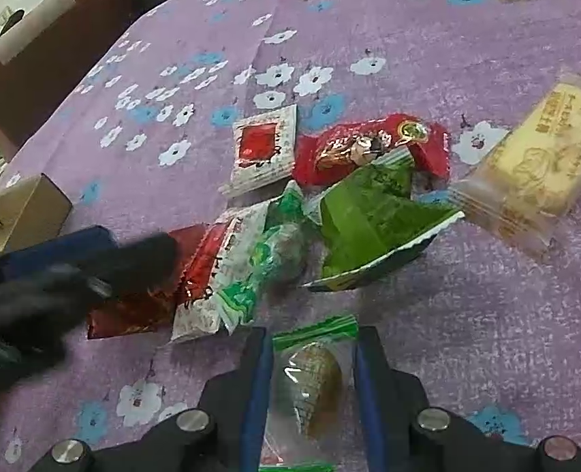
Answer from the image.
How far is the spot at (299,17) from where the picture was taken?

32.0 cm

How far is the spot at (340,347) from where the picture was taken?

11.9 cm

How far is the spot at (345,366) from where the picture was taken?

11.9 cm

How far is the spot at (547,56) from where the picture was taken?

16.8 cm

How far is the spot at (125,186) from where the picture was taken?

27.4 cm

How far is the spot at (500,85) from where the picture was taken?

17.2 cm

